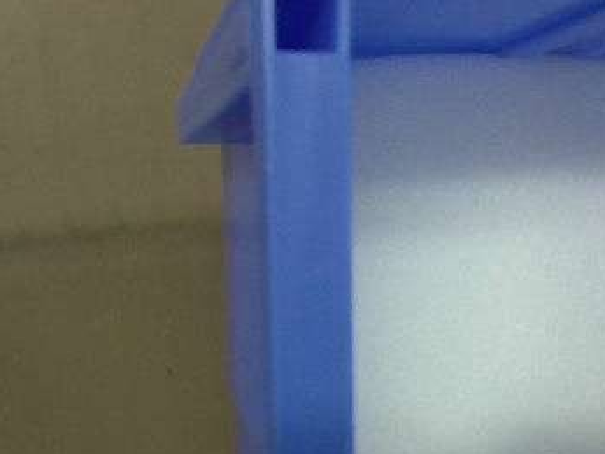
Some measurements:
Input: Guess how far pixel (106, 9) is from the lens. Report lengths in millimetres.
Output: ~325 mm
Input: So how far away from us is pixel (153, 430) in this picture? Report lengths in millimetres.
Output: ~340 mm
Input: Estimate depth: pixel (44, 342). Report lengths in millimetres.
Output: ~327 mm
